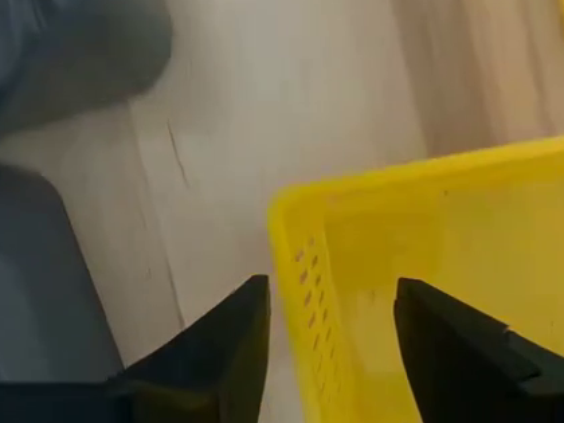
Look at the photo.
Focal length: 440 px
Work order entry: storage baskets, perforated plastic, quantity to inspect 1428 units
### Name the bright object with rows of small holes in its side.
a yellow plastic basket

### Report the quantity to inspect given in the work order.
1428 units

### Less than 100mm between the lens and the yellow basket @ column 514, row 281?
no

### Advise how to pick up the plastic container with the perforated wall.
Grip it firmly by the rim and lift it slowly, keeping it level.

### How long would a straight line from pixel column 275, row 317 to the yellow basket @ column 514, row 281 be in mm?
approx. 98mm

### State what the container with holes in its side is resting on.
The yellow basket is on a light wood-look surface.

